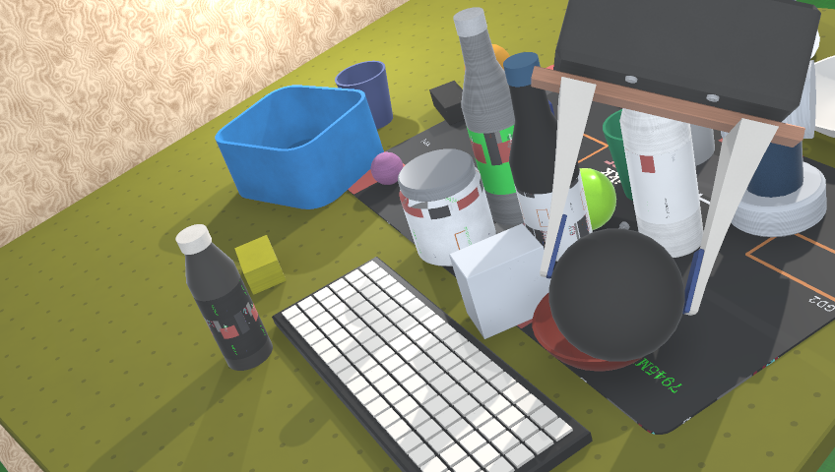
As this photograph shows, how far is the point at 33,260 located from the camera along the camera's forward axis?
124.8 centimetres

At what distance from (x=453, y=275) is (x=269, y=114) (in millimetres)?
438

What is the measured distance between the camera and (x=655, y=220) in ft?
2.862

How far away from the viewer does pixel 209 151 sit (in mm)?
1381

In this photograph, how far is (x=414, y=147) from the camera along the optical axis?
47.77 inches

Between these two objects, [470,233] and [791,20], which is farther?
[470,233]

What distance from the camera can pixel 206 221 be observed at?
1206 mm

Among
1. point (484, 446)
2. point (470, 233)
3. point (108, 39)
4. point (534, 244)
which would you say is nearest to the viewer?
point (484, 446)

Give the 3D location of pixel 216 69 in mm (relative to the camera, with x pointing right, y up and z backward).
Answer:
(-313, 259, -1460)

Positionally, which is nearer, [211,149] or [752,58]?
[752,58]

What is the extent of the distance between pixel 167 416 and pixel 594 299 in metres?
0.630

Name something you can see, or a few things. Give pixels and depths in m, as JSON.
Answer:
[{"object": "block", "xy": [501, 279], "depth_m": 0.841}, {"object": "cup", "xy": [371, 88], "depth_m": 1.252}]

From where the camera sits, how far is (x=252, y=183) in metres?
1.193

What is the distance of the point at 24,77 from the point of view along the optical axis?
1.269m

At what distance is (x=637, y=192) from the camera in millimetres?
868

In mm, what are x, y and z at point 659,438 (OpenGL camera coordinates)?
(186, -156, -722)

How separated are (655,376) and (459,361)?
16.9cm

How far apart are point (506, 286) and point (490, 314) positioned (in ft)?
0.100
